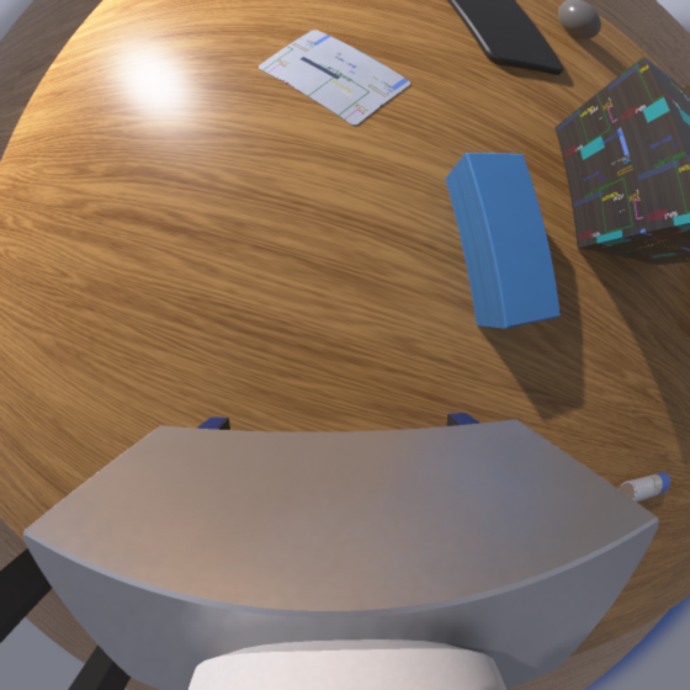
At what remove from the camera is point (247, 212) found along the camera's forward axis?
0.499 ft

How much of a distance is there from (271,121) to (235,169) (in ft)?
0.122

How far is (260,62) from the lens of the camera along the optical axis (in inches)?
5.50

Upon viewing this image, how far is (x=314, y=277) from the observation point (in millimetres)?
156

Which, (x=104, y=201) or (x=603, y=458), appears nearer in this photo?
(x=104, y=201)

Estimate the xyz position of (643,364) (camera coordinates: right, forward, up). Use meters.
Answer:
(0.234, 0.162, -0.015)

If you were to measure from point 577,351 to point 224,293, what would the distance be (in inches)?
8.53

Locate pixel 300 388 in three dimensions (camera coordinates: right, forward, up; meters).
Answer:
(-0.024, 0.162, -0.023)

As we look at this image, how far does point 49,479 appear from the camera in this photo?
172 mm

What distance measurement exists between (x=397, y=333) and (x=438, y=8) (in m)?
0.267

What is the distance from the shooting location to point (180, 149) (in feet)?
0.481

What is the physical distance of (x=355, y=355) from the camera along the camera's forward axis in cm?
16.0

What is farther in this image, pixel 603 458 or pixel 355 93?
pixel 603 458

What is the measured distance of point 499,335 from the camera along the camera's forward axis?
0.524 ft

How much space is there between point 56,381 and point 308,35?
311mm

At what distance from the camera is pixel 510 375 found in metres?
0.162
